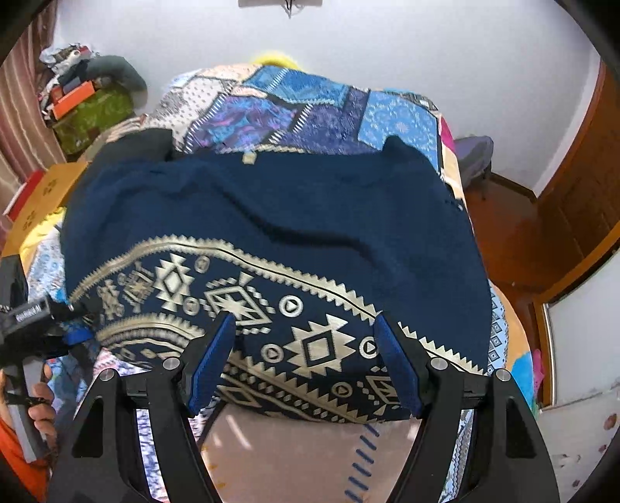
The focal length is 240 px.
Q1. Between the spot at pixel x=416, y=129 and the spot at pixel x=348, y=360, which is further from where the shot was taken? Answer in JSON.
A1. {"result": "spot at pixel x=416, y=129"}

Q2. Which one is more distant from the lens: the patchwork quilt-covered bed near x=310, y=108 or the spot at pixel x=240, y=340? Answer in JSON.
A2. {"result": "patchwork quilt-covered bed near x=310, y=108"}

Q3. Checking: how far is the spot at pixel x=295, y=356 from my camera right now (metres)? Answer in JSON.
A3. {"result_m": 0.12}

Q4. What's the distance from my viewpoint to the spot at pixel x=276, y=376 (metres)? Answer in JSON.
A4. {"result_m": 0.12}

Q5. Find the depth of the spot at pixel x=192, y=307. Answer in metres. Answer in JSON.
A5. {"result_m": 0.14}

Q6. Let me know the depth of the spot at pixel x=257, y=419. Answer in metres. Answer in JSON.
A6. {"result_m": 0.12}

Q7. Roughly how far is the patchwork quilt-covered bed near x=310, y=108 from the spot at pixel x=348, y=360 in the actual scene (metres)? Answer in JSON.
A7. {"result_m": 0.49}

